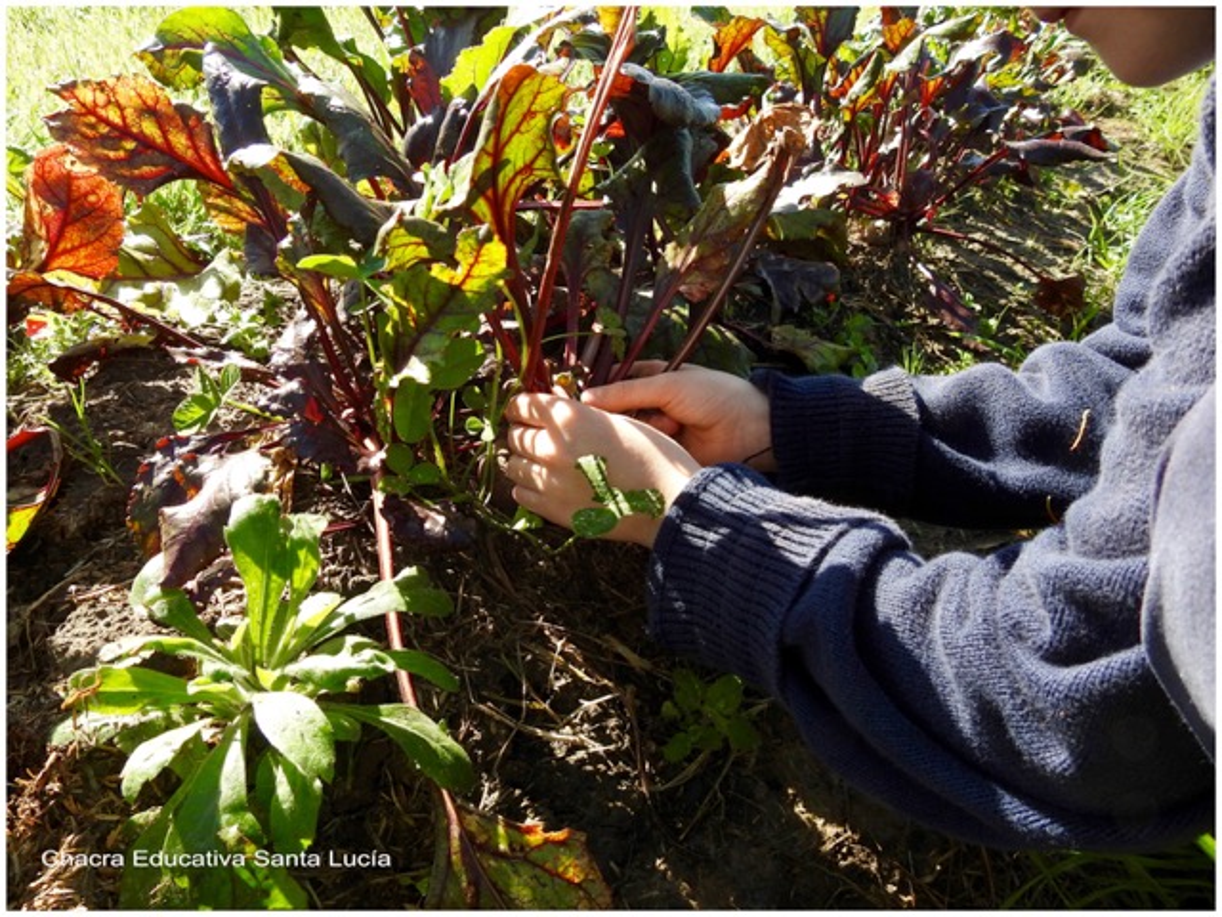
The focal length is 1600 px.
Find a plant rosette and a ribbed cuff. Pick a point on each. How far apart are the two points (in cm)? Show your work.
Plant rosette: pixel (252, 713), depth ≈ 71.9 cm
Ribbed cuff: pixel (730, 572), depth ≈ 73.6 cm
Difference in the image plane ≈ 22.5 cm
Depth difference = 73.6 - 71.9 = 1.7 cm
Total distance = √(difference in the image plane² + depth difference²) = √(22.5² + 1.7²) = 22.6 cm
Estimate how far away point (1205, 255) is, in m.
0.663
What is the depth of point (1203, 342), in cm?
66.4
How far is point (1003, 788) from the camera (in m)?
0.691
